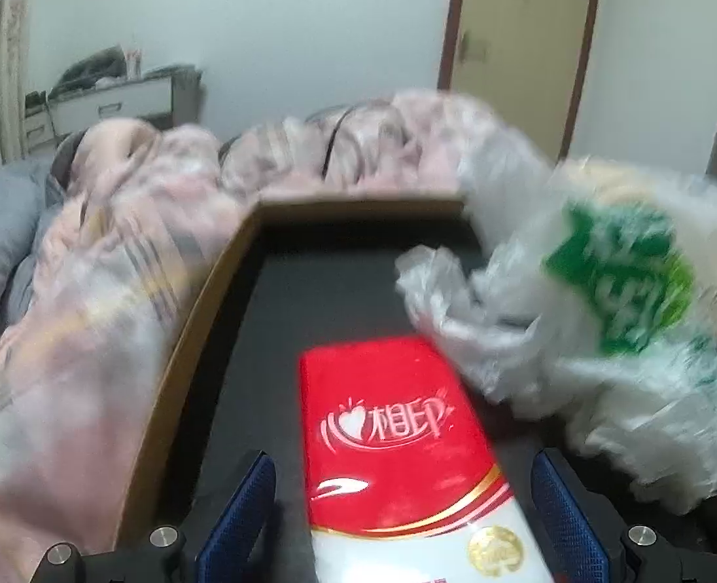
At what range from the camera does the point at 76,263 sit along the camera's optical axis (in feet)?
0.44

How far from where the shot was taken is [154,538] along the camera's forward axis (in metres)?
0.07

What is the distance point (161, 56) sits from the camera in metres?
1.64

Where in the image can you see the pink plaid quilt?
(46,361)

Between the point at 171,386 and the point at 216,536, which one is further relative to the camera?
the point at 171,386

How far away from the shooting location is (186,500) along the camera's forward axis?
116 mm

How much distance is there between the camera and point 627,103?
169.8cm

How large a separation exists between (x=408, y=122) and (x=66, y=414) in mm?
509

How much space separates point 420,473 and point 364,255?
150mm

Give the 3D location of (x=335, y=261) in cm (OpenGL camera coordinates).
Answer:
(-1.3, 1.7, -22.4)

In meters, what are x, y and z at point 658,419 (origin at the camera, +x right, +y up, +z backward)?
(0.080, -0.032, -0.082)

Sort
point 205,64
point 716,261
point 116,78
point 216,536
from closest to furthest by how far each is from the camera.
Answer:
1. point 216,536
2. point 716,261
3. point 116,78
4. point 205,64

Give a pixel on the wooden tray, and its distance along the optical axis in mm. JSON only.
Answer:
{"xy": [181, 361], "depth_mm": 133}

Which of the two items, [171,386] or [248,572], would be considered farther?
[171,386]

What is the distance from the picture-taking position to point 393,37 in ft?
5.95

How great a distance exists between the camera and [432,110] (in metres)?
0.50

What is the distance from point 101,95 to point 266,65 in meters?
0.83

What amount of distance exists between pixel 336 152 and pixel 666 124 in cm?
191.3

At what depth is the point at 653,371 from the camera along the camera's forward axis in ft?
0.29
